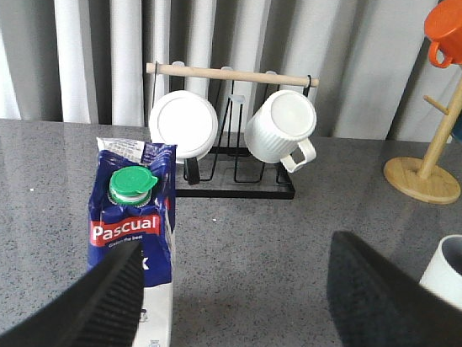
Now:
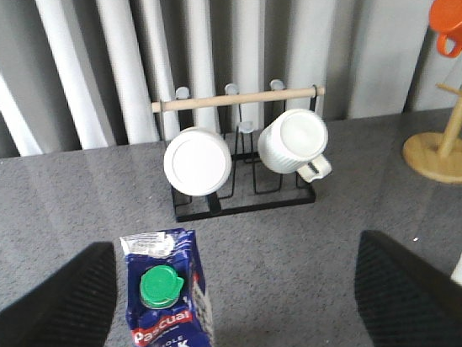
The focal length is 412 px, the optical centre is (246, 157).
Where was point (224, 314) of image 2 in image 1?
[185, 283]
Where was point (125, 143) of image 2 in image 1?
[108, 123]
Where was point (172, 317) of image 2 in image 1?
[137, 222]
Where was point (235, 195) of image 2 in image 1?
[213, 181]
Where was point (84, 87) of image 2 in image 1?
[79, 51]
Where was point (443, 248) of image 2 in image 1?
[418, 256]
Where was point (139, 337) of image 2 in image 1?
[98, 231]
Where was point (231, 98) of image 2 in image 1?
[226, 72]
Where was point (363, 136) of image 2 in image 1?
[346, 152]
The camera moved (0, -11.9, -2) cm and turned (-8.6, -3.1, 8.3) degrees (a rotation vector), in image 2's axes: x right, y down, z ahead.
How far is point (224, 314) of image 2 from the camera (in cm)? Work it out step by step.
Same point in image 1: (185, 283)
Lens distortion: small
Without the rotation = (185, 283) rotated by (8.6, 3.1, -8.3) degrees = (223, 223)
Shift in y = 223 − 314 = -91 px
Pixels from centre = 223 − 157 = 66 px
Depth = (focal length × move down − pixels from centre × move ahead) / shift = (412 × (-11.9) − 66 × (-2)) / (-91) = (-4902.8 − (-132)) / (-91) = -4770.8 / (-91) = 52.4 cm
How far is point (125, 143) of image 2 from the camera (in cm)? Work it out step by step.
Same point in image 1: (108, 123)
Lens distortion: small
Without the rotation = (108, 123) rotated by (8.6, 3.1, -8.3) degrees = (122, 80)
Shift in y = 80 − 143 = -63 px
Pixels from centre = 80 − 157 = -77 px
Depth = (focal length × move down − pixels from centre × move ahead) / shift = (412 × (-11.9) − (-77) × (-2)) / (-63) = (-4902.8 − 154) / (-63) = -5056.8 / (-63) = 80.3 cm
